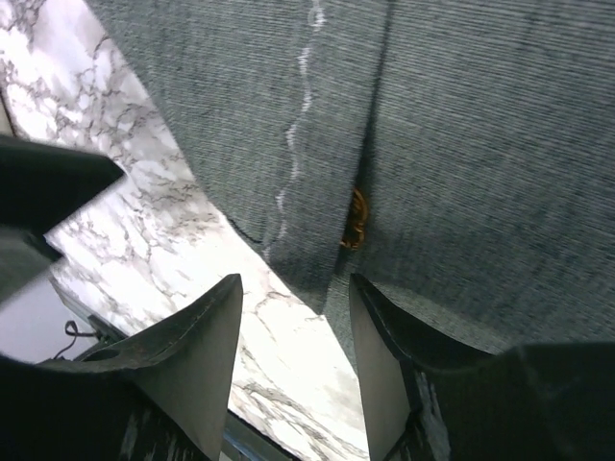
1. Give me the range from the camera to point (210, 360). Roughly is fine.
0.10 m.
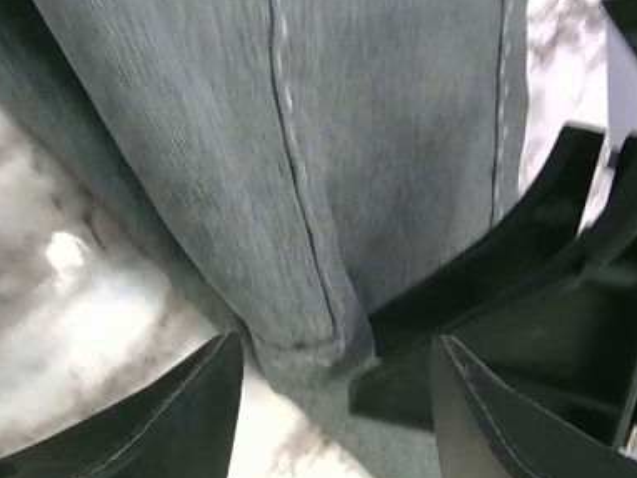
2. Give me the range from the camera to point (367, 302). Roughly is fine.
0.27 m.
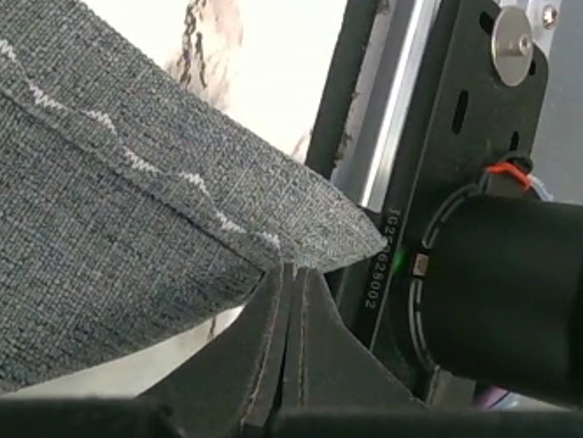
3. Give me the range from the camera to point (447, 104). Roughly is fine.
0.23 m.
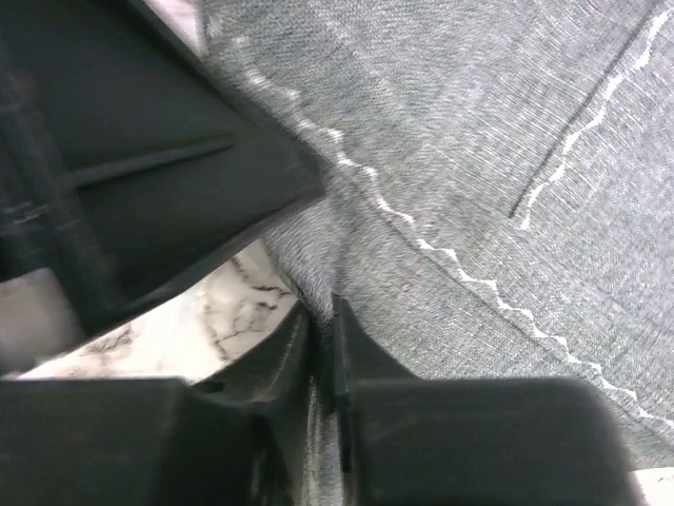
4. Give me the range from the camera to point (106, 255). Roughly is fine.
0.07 m.
